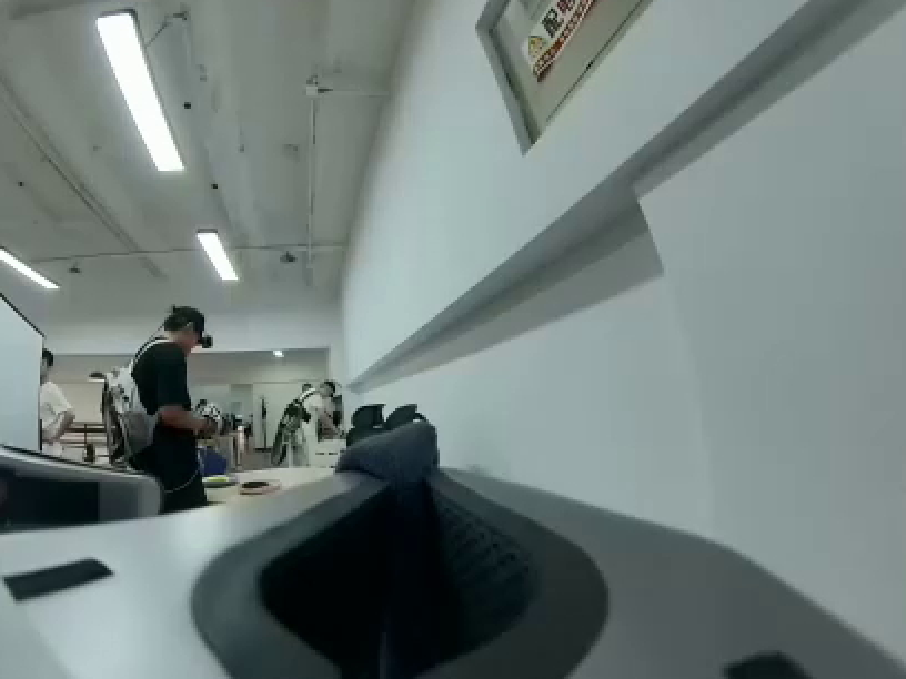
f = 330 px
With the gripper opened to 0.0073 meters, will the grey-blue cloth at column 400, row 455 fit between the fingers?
No
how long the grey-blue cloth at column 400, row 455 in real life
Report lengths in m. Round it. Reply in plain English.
Approximately 0.03 meters.
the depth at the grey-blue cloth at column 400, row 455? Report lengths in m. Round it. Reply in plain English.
0.10 meters or so.
